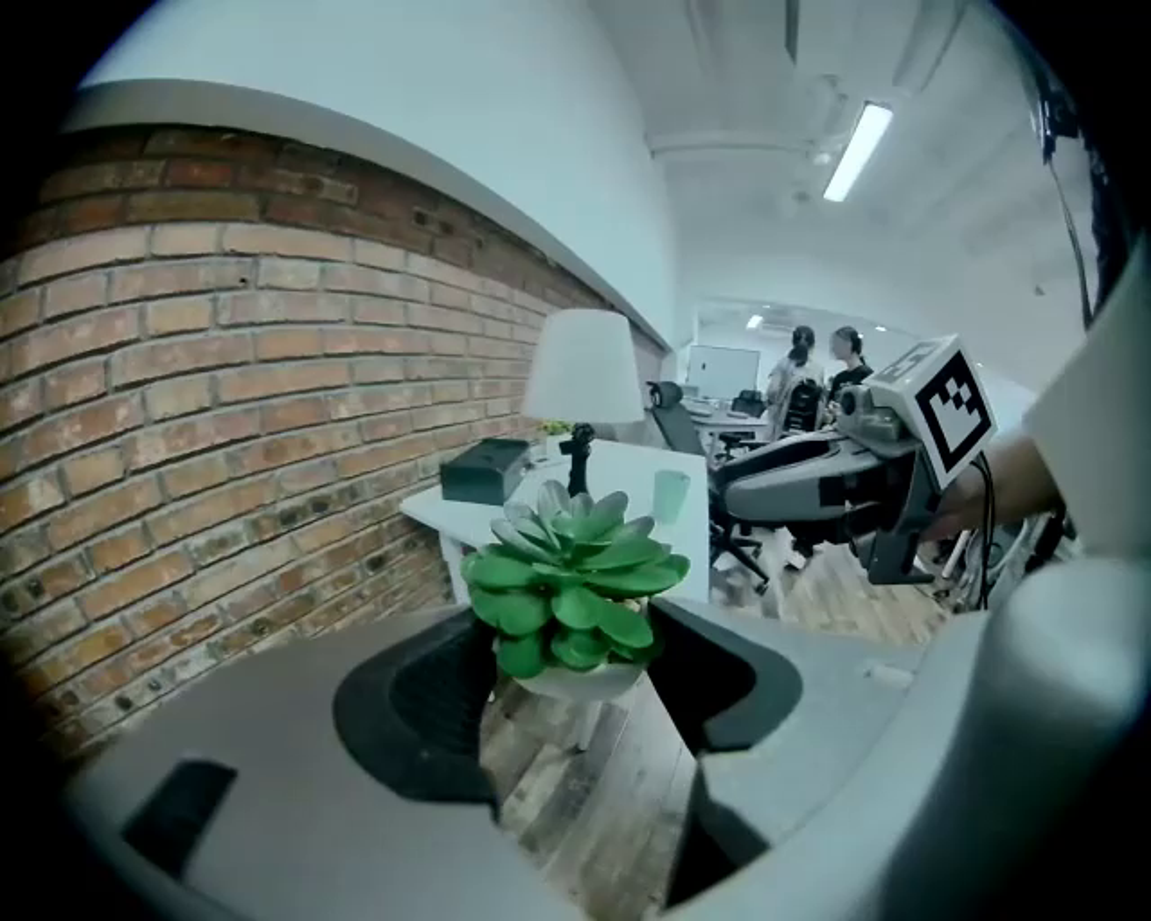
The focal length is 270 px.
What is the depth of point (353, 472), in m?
0.462
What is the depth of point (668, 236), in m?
1.985
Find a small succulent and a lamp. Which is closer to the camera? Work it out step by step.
Small succulent: pixel (565, 574), depth ≈ 8.9 cm
Lamp: pixel (585, 375), depth ≈ 38.6 cm
Compare the depths: 8.9 < 38.6
Answer: small succulent
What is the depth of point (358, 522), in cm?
48.3
